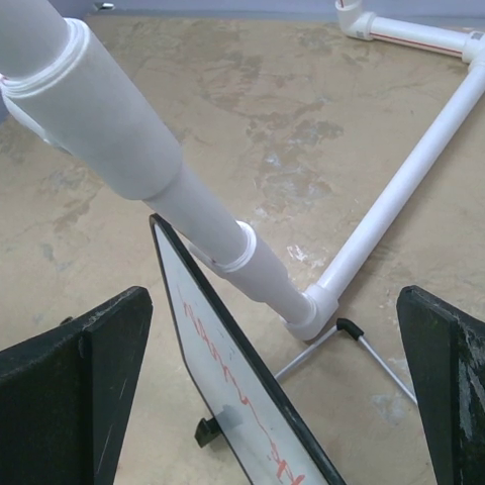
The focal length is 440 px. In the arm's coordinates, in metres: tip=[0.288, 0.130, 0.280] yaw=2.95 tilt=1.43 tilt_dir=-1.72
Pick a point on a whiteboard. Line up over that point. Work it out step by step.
Whiteboard: pixel (296, 455)
Going straight down, the gripper lands at: (375, 459)
Error right in the picture: about -0.013 m
Error up in the picture: about -0.027 m
Picture right, in the arm's axes = (cos(yaw), sin(yaw)) = (cos(2.95), sin(2.95)) = (-0.982, 0.190)
Picture up, in the arm's axes = (-sin(yaw), cos(yaw)) = (-0.190, -0.982)
Move = error right * picture right + error up * picture up = -0.013 * (-0.982, 0.190) + (-0.027) * (-0.190, -0.982) = (0.018, 0.024) m
New position = tip + move = (0.288, 0.130) + (0.018, 0.024) = (0.306, 0.154) m
Length of the move = sqrt(0.018^2 + 0.024^2) = 0.030 m
Already lined up (within 0.02 m)? 0.030 >= 0.02, so no
